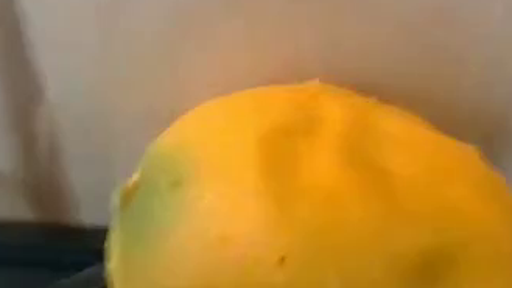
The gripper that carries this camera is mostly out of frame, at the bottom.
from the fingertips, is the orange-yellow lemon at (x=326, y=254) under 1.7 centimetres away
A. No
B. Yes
A
